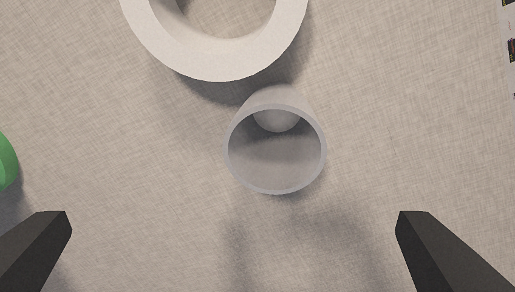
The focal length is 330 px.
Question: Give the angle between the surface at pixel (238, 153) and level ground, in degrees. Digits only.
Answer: 84

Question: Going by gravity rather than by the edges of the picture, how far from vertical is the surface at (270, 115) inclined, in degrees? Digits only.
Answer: 90

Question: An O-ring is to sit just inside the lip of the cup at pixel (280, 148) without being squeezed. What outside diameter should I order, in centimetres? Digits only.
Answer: 5.8

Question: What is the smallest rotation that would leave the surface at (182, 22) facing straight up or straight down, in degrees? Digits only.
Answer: 90

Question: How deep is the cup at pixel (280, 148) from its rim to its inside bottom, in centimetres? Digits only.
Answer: 6.8

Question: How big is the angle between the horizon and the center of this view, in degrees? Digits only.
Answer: 61

